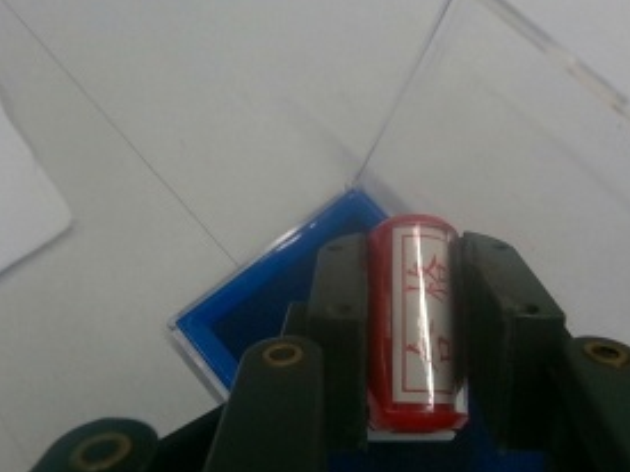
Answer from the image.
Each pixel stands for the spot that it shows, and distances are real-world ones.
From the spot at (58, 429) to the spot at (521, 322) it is 6.4 in.
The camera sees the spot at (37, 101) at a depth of 9.0 in.
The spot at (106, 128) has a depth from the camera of 8.8 in.
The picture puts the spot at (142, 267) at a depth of 7.7 in.
